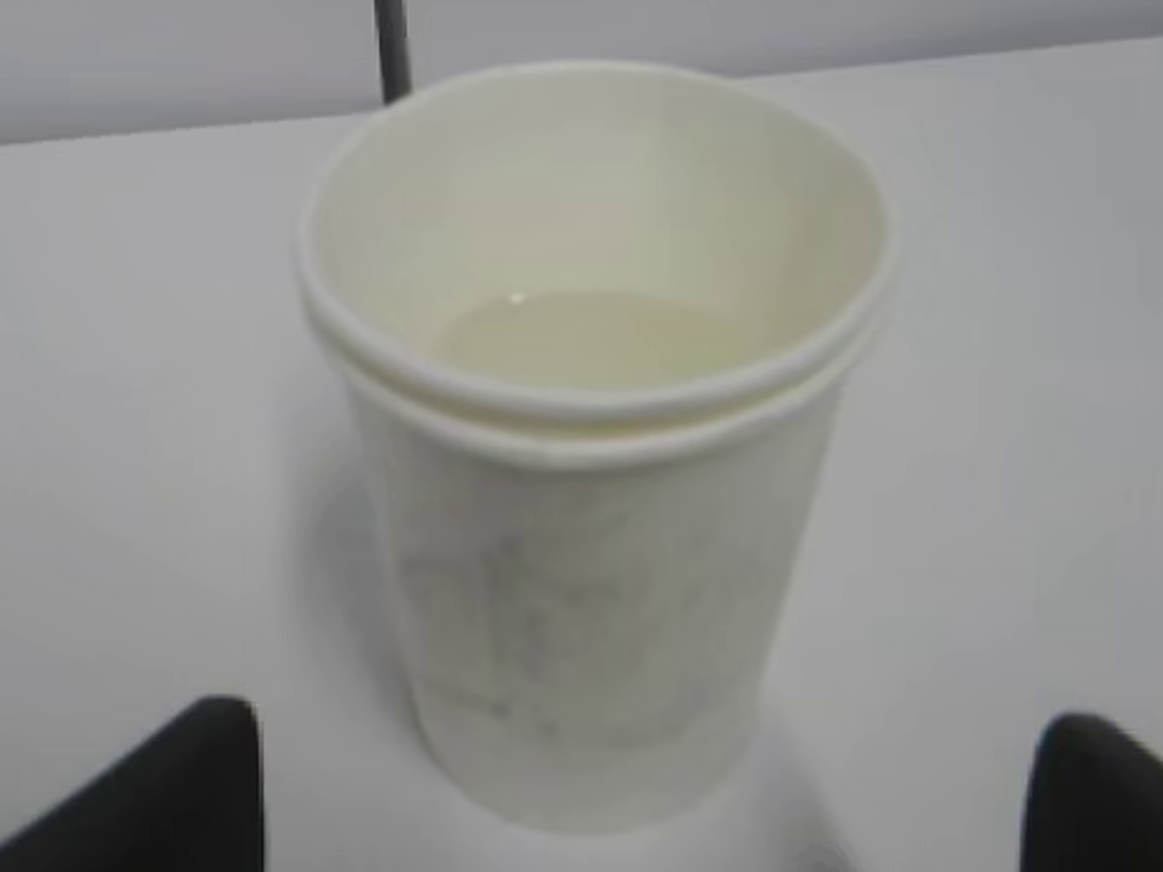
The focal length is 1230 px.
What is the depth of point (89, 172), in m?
0.310
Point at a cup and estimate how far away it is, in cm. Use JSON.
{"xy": [636, 443], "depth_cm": 11.3}
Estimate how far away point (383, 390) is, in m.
0.117
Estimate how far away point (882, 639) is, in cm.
19.7
